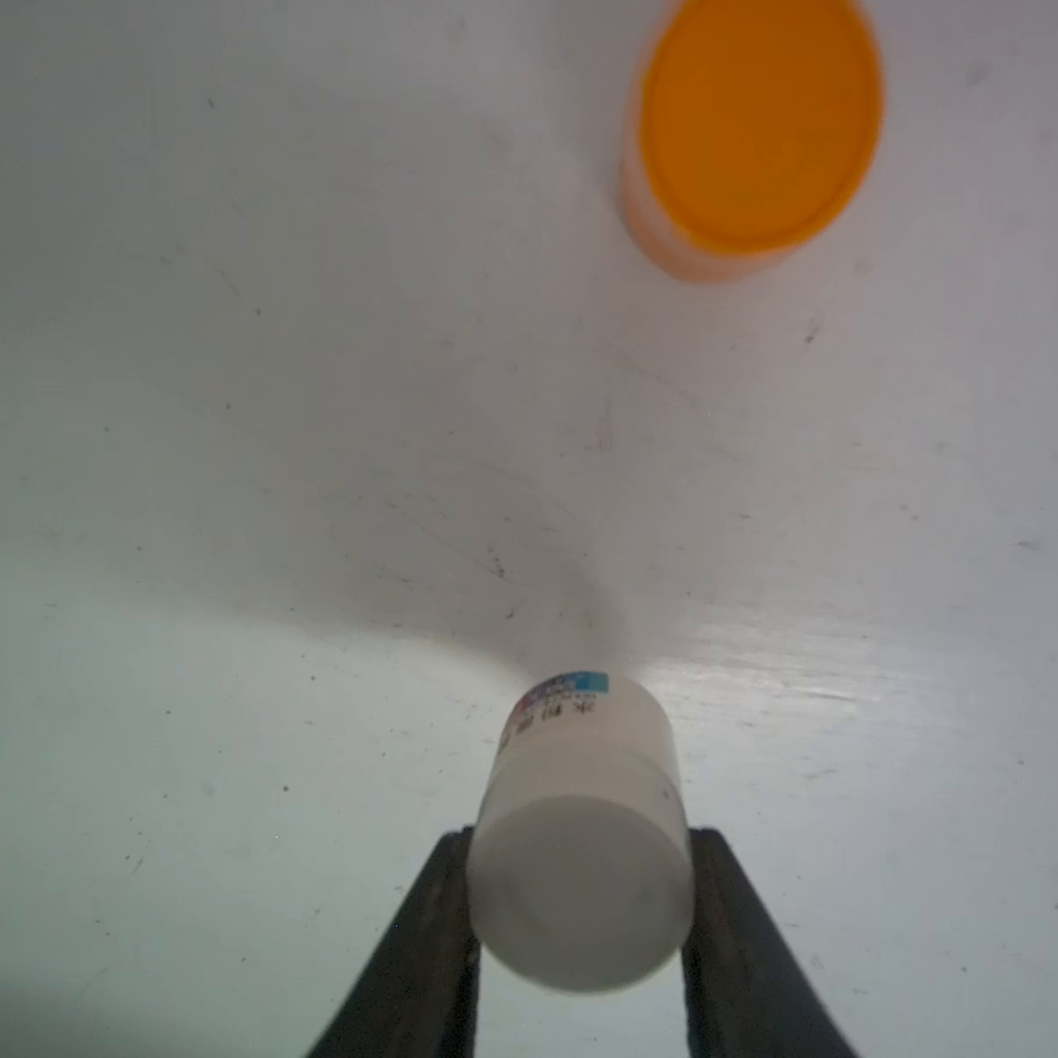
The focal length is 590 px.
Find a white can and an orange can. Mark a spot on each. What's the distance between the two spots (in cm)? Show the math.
White can: pixel (577, 846), depth ≈ 7.6 cm
Orange can: pixel (754, 104), depth ≈ 7.6 cm
Gap across the image ≈ 9.2 cm
Depth gap = 7.6 − 7.6 = 0.0 cm
Distance = √(gap across the image² + depth gap²) = √(9.2² + 0.0²) = 9.2 cm
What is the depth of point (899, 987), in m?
0.153
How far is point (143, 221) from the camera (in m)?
0.113
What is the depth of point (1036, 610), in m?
0.126
